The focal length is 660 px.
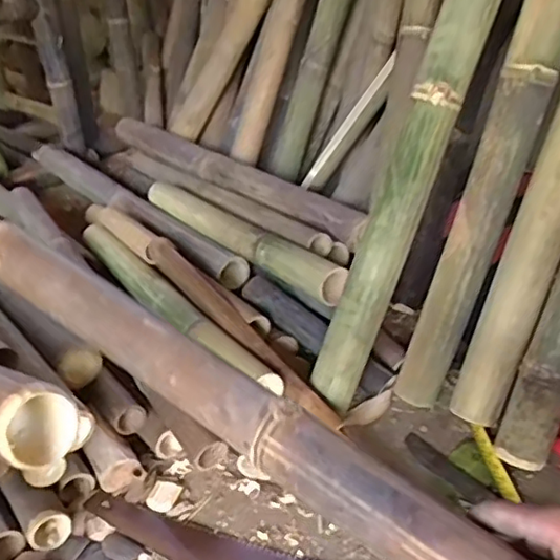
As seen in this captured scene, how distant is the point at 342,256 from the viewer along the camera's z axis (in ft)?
3.918

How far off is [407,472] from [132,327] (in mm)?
516

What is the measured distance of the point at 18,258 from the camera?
62.2cm

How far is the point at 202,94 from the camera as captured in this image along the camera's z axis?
1789mm

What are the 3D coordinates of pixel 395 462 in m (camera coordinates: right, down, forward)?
(0.164, 0.260, 0.911)

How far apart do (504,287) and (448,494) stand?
1.004 ft

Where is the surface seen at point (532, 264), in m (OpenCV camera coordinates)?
(0.342, -0.017, 0.908)

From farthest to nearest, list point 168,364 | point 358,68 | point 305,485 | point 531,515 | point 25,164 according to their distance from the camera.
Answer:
1. point 25,164
2. point 358,68
3. point 168,364
4. point 305,485
5. point 531,515

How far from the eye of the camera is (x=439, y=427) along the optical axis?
985 millimetres

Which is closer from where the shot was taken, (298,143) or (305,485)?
(305,485)

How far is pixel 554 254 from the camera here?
88.5cm

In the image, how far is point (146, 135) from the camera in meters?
1.736

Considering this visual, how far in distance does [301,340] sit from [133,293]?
0.313 metres

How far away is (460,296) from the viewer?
0.979m

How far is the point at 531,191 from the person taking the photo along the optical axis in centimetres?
95.2

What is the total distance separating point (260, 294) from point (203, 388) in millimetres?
625

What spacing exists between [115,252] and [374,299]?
0.566 metres

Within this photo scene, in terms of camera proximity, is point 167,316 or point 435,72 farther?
point 167,316

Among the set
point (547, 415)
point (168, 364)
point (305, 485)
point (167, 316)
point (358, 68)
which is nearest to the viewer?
point (305, 485)

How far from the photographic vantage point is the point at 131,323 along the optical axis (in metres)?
0.553

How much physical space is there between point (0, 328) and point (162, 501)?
37.6cm

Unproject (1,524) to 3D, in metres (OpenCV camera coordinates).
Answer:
(-0.352, 0.309, 0.794)

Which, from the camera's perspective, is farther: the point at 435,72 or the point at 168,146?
the point at 168,146
